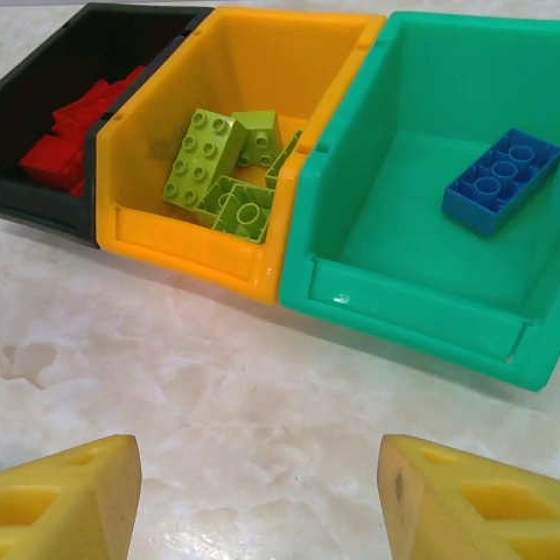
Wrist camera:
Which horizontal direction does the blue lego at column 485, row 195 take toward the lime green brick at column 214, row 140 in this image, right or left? left
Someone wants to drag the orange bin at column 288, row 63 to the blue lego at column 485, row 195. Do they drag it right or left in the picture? right
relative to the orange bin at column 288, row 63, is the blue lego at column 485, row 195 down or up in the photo down
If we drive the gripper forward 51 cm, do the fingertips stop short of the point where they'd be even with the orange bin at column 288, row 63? No.
